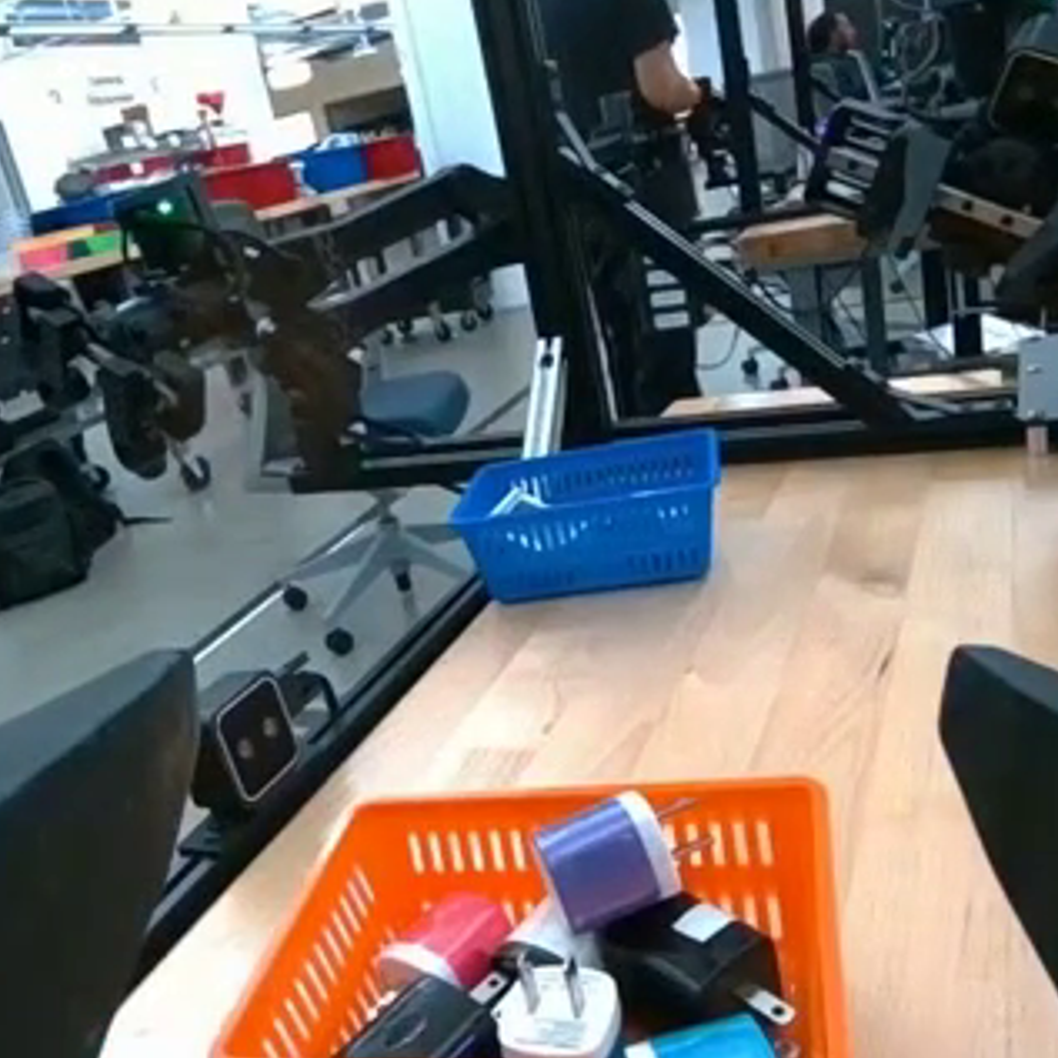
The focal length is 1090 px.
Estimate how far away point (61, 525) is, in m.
3.516
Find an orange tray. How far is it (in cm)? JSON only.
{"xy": [425, 849], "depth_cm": 34.6}
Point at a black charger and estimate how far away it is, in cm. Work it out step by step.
Pixel: (692, 962)
Edges: (606, 964), (776, 959)
Size in the image = √((776 − 606)² + (964 − 959)²) = 170 px
Real size ≈ 4.5 cm
Distance = focal length × real size / size in the image = 1090 × 4.5 / 170 = 28.9 cm
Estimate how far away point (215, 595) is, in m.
3.173
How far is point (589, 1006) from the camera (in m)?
0.277
